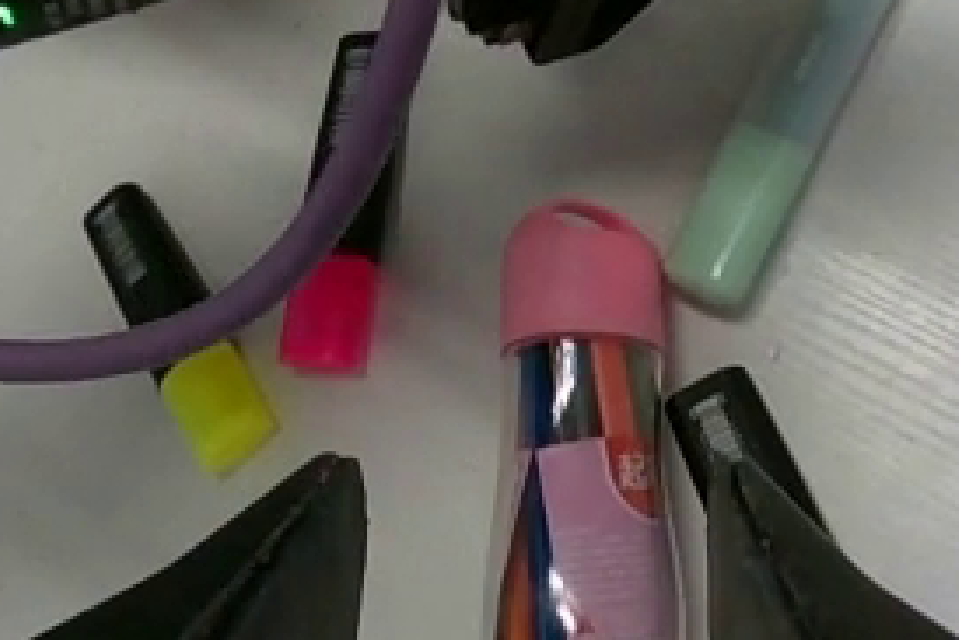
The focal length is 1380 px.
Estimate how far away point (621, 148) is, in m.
0.391
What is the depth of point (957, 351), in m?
0.342
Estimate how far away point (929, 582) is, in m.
0.332
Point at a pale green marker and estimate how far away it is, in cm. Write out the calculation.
Pixel: (782, 127)
Endpoints: (758, 82), (836, 121)
Apparent size = √((836 − 758)² + (121 − 82)²) = 87 px
True size ≈ 2.3 cm
Depth = focal length × true size ÷ apparent size = 1380 × 2.3 ÷ 87 = 36.5 cm
